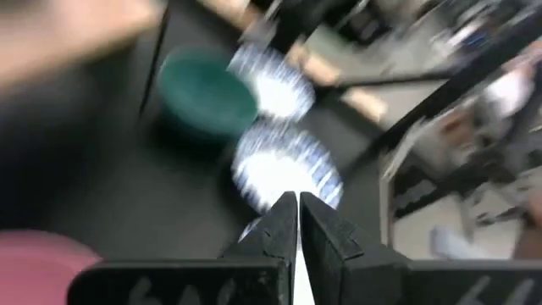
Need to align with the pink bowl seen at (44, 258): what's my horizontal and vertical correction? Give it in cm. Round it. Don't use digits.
Left by eighteen centimetres, then down by nine centimetres
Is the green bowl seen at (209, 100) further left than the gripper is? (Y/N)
Y
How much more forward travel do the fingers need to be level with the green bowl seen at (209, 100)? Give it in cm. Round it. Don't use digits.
Thirty-seven centimetres
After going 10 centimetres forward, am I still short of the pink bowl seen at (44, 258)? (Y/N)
N
